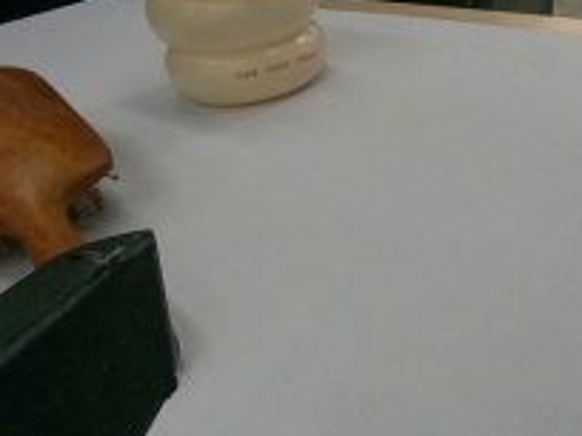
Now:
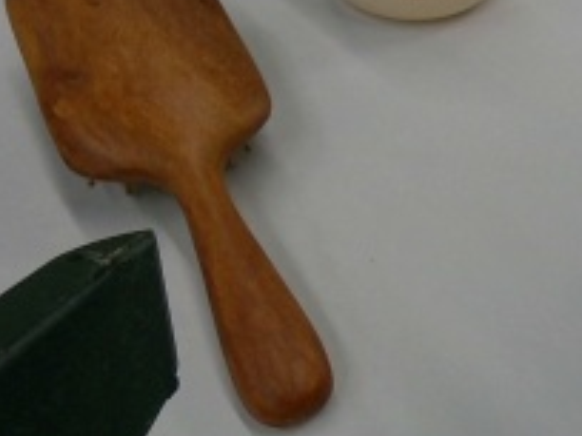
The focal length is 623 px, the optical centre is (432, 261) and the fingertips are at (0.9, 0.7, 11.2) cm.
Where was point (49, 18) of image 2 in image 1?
out of view
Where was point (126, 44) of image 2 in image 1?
out of view
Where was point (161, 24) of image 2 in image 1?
[1, 112]
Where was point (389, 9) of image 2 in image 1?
[229, 96]
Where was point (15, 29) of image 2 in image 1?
out of view
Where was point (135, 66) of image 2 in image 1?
out of view
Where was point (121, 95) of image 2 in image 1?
out of view
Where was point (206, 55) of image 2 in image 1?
[45, 126]
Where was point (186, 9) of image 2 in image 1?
[27, 101]
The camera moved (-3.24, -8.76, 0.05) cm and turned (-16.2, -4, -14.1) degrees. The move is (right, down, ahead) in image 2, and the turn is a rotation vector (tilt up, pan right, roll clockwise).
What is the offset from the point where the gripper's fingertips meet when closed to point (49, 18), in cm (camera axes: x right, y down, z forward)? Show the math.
In image 1: out of view, so can't triangulate
Depth by eye ≈ 24.8 cm
Right of the camera ≈ -15.4 cm
Down from the camera ≈ -9.8 cm
From the fingertips = (right, down, depth) - fingertips = (-15.4, -9.8, 24.8) - (0.9, 0.7, 11.2) = (-16.3, -10.5, 13.6) cm
Between the fingers? no
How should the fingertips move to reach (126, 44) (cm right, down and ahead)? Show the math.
In image 1: out of view, so can't triangulate
Depth by eye ≈ 24.2 cm
Right of the camera = (x - centre x) · depth / focal length = (126 - 432) · 24.2 / 623 = -11.9 cm
Down from the camera = (y - centre y) · depth / focal length = (44 - 261) · 24.2 / 623 = -8.4 cm
From the fingertips = (right, down, depth) - fingertips = (-11.9, -8.4, 24.2) - (0.9, 0.7, 11.2) = (-12.8, -9.1, 13.0) cm
Between the fingers? no
